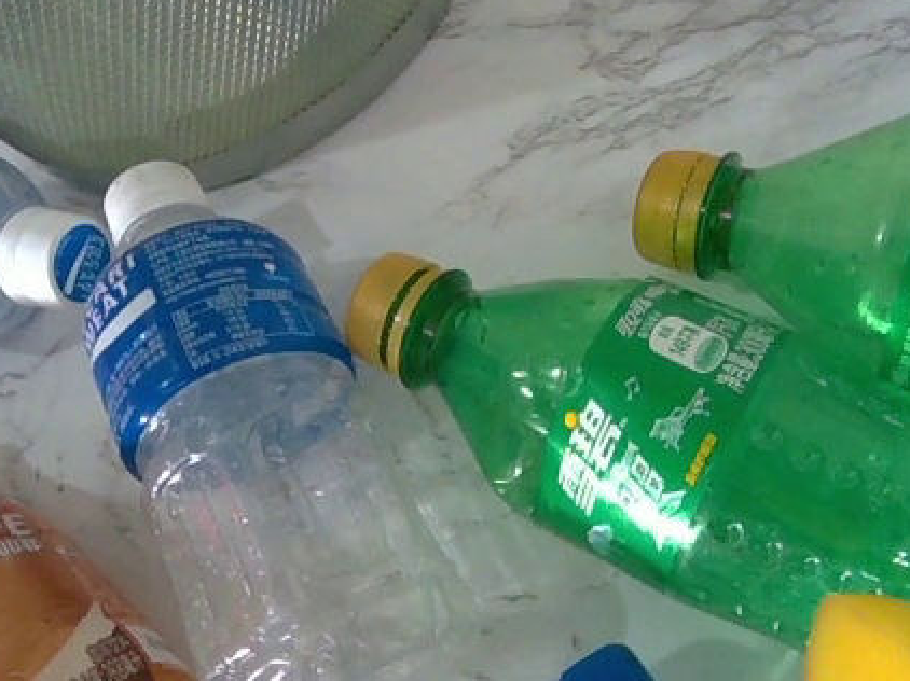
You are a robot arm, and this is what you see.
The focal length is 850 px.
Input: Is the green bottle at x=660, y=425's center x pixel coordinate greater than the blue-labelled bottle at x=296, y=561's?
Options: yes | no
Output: yes
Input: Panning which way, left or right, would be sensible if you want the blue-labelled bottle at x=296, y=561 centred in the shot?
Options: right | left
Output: left
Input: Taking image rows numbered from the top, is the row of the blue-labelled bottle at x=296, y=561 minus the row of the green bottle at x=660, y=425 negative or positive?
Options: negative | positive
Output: positive
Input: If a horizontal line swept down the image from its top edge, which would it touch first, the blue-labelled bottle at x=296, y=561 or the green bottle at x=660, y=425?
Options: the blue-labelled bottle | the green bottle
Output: the green bottle
